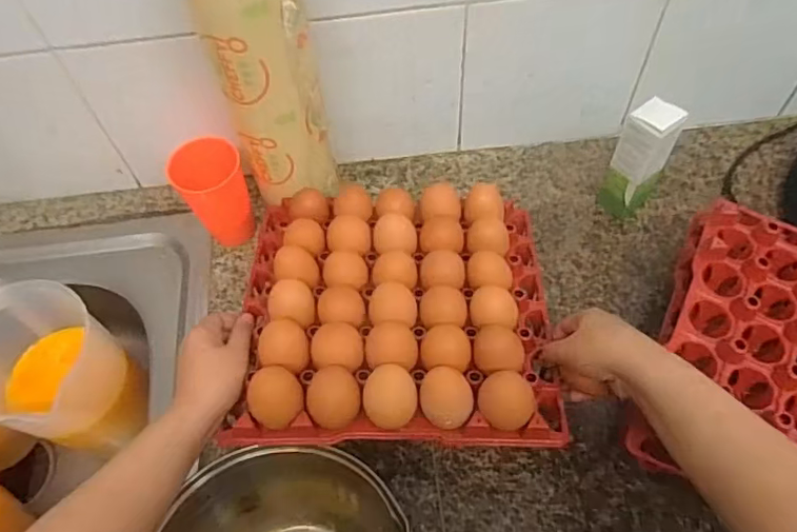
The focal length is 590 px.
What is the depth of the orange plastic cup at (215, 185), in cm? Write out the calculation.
Edge pixels: (198, 137), (228, 248)
Real span ≈ 12.8 cm
Span in pixels = √((228 − 198)² + (248 − 137)²) = 115 px
Depth = focal length × real span ÷ span in pixels = 590 × 12.8 ÷ 115 = 65.7 cm
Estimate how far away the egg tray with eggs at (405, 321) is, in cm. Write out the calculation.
Edge pixels: (224, 436), (569, 436)
Real span ≈ 32.0 cm
Span in pixels = 569 − 224 = 345 px
Depth = focal length × real span ÷ span in pixels = 590 × 32.0 ÷ 345 = 54.7 cm
